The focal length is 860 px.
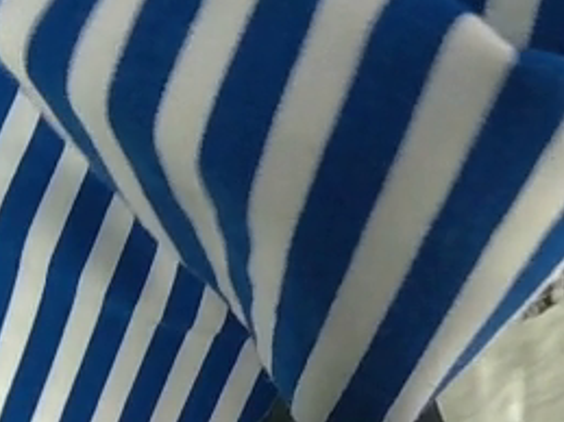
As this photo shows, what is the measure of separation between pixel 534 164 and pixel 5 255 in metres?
0.120

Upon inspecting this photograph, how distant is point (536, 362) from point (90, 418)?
0.204 meters

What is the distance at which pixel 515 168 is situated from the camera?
8.7cm

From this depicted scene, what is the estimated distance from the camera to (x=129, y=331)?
177mm

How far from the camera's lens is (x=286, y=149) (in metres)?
0.100

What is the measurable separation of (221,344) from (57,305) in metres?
0.033

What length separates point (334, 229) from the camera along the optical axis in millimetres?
99

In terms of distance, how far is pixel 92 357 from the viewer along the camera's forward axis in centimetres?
17.9

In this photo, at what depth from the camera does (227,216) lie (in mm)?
107

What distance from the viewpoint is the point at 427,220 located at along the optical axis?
93 millimetres

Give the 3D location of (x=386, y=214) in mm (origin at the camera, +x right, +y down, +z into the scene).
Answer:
(12, 0, 95)

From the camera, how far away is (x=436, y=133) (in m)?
0.090

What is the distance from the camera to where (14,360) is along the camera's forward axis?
180 millimetres

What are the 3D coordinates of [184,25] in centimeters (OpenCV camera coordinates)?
(-1.1, -2.2, 10.4)

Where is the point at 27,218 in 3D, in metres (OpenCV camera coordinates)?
(-0.049, 0.002, 0.174)
